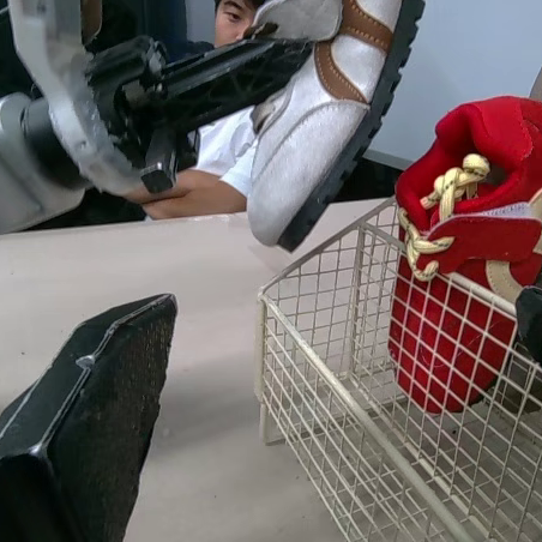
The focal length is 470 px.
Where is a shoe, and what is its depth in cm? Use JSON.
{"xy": [474, 229], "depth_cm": 19.1}
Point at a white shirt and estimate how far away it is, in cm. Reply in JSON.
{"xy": [227, 140], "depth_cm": 94.0}
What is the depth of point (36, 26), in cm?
18.5
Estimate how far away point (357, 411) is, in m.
0.175
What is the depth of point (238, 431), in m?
0.304
